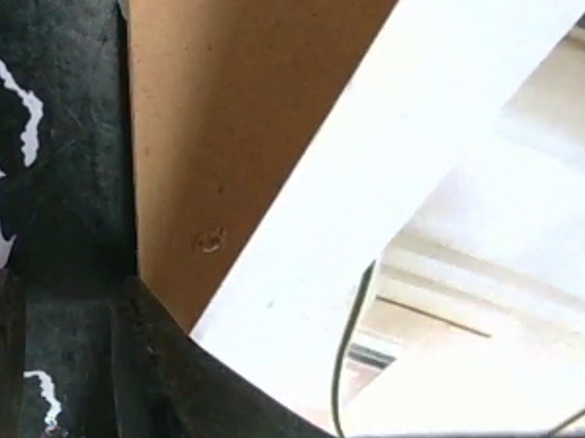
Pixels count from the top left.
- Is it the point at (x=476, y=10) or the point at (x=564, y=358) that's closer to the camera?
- the point at (x=476, y=10)
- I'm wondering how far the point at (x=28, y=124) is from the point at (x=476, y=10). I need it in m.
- 0.066 m
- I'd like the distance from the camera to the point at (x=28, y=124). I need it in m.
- 0.124 m
